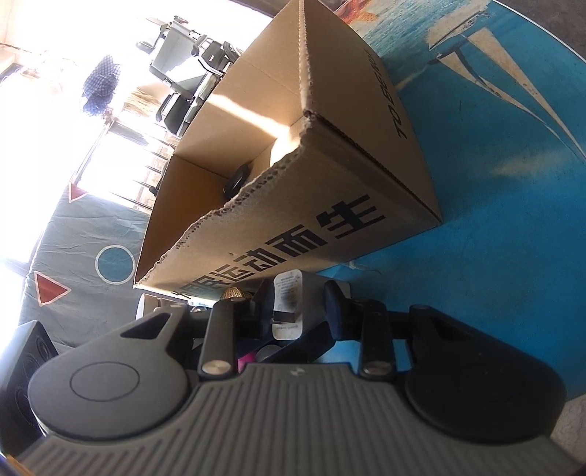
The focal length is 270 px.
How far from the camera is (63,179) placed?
4.499 ft

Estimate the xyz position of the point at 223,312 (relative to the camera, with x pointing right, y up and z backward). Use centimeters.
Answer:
(-2.4, -3.0, -8.7)

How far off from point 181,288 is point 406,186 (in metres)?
0.252

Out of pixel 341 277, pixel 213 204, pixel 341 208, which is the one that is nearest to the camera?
pixel 341 208

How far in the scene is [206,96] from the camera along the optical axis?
1.260 metres

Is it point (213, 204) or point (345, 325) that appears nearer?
point (345, 325)

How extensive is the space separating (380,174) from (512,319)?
104mm

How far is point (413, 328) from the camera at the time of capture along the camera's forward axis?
80 mm

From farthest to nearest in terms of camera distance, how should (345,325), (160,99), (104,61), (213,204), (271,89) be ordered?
(160,99) > (104,61) > (213,204) > (271,89) > (345,325)

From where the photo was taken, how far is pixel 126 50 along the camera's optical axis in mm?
1437

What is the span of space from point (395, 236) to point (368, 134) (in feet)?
0.250

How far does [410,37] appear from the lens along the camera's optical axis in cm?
23.0

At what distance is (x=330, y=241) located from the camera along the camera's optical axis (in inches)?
6.66

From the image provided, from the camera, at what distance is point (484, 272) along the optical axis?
0.125 m

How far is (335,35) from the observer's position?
0.168 m

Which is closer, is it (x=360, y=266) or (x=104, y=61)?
(x=360, y=266)

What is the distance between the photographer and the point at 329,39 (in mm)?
151

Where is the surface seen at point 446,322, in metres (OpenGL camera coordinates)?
(0.047, -0.031, -0.074)

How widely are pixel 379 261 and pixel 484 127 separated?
0.122 meters

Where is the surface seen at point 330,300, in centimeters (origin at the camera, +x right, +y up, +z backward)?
(1.4, -3.2, -11.2)

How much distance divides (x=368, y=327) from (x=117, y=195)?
1.777m

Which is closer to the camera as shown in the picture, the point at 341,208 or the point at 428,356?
the point at 428,356

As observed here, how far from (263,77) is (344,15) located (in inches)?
9.60
